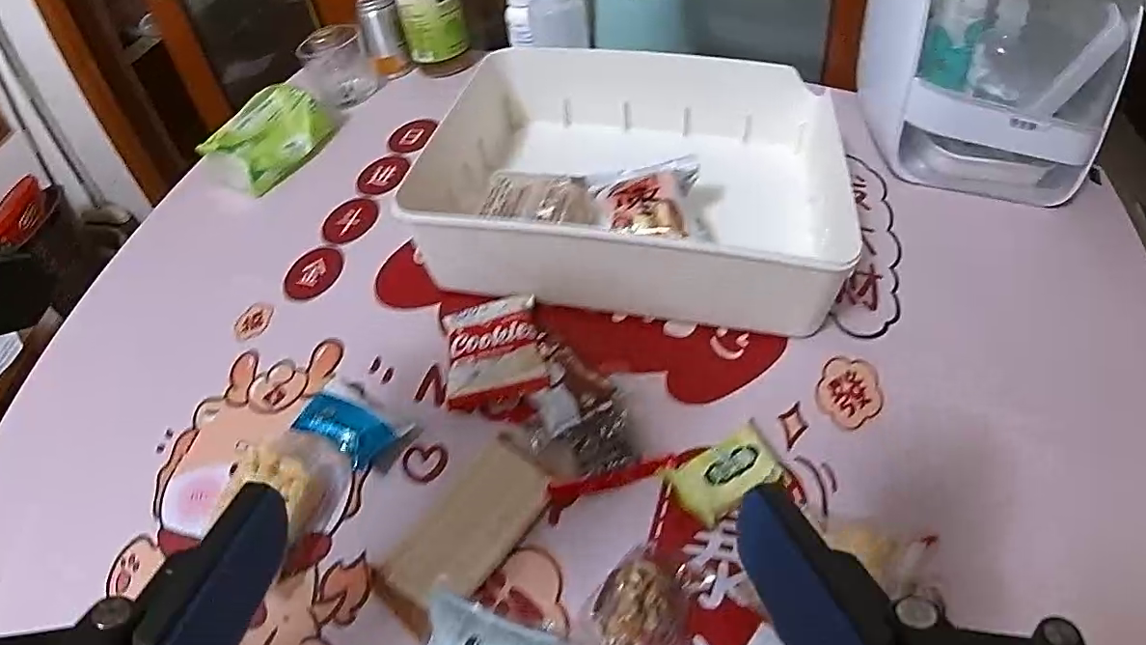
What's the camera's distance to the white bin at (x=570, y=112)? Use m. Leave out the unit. 0.559
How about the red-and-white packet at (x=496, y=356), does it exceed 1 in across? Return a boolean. True
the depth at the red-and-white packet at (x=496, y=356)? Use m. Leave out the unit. 0.392
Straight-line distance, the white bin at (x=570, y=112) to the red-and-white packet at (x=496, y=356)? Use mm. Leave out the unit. 293
